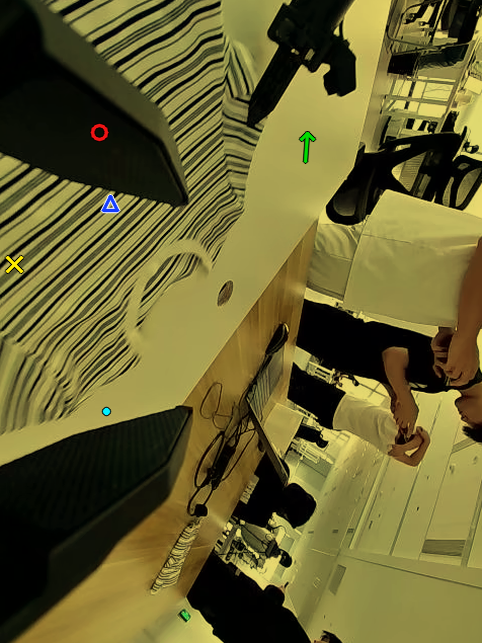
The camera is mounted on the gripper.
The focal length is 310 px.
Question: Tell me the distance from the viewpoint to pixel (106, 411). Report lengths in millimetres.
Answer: about 325 mm

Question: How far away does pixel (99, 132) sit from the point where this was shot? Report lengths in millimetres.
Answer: about 63 mm

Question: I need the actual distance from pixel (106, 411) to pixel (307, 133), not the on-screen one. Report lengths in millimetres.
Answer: about 503 mm

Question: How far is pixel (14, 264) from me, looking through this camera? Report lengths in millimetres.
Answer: about 187 mm

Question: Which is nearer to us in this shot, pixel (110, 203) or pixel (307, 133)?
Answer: pixel (110, 203)

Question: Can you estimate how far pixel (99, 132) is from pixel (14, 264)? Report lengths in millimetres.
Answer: about 170 mm

